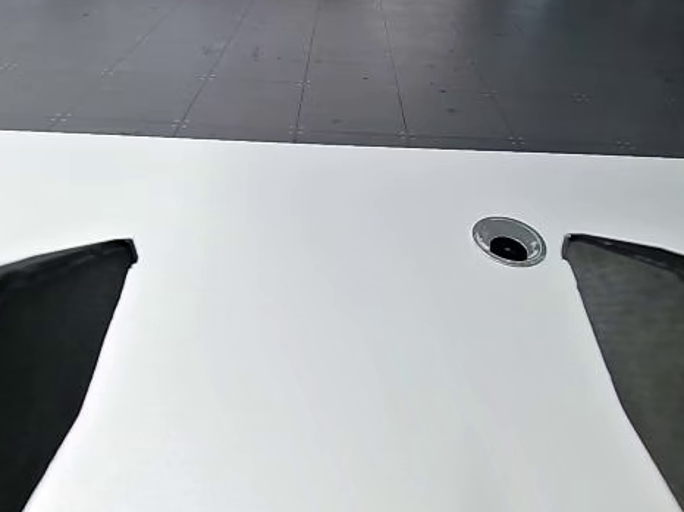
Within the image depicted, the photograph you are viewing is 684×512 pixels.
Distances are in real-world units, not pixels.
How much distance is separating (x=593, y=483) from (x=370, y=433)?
12.1 centimetres

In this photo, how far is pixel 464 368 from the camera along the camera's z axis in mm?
280

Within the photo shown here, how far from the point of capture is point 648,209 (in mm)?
404

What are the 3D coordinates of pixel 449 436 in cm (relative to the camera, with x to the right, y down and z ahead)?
(6.1, 10.1, 24.8)

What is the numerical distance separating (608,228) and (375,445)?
292 millimetres

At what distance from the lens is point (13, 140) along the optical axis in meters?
0.479

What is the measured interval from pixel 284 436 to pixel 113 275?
0.181 metres

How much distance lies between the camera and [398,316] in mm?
312

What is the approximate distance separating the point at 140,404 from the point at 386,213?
0.234 meters

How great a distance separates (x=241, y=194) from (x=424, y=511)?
0.967 feet

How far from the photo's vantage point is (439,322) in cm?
30.7

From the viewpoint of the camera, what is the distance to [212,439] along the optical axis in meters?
0.250

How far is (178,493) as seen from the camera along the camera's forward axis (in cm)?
23.1

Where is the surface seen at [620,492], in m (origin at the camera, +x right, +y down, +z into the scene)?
(0.146, 0.124, 0.224)

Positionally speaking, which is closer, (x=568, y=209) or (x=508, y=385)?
(x=508, y=385)

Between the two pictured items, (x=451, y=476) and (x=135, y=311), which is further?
(x=135, y=311)

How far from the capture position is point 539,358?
28.4 cm

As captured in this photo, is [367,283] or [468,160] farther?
[468,160]

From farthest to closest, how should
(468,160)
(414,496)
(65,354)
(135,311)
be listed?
(468,160) → (135,311) → (414,496) → (65,354)

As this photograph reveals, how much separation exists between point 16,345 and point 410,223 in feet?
1.094

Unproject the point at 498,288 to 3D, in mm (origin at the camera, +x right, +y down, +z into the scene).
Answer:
(120, 25, 330)

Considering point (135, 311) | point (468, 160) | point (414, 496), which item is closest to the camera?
point (414, 496)

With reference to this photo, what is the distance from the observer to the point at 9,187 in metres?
0.418
